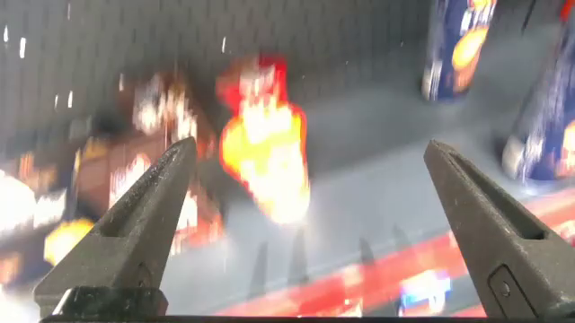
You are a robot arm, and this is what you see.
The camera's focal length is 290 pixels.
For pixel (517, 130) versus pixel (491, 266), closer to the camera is pixel (491, 266).
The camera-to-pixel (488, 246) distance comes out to 8 cm.
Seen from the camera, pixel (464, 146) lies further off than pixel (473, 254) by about 28 cm.
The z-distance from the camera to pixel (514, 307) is 8 cm.
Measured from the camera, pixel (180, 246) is 35 cm away.
